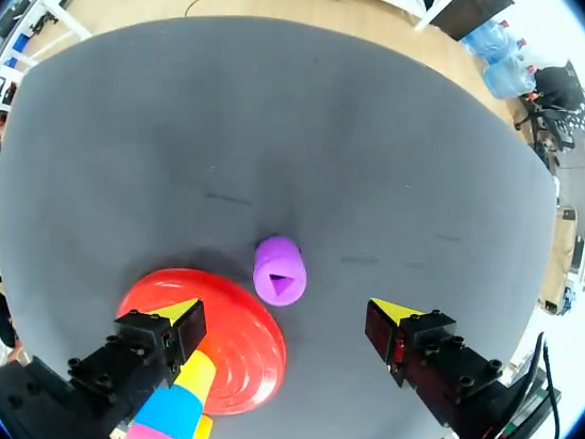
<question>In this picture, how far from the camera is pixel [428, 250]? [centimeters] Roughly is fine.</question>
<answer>19</answer>
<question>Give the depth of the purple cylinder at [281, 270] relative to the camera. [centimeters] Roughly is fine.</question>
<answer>12</answer>
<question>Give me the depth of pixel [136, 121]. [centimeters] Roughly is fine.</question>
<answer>15</answer>
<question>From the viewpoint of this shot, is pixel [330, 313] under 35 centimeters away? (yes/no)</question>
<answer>yes</answer>
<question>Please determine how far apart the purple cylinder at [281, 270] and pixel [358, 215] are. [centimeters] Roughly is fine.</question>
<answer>9</answer>
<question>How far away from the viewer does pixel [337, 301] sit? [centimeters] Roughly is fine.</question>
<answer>19</answer>
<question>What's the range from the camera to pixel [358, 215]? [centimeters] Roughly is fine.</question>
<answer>18</answer>
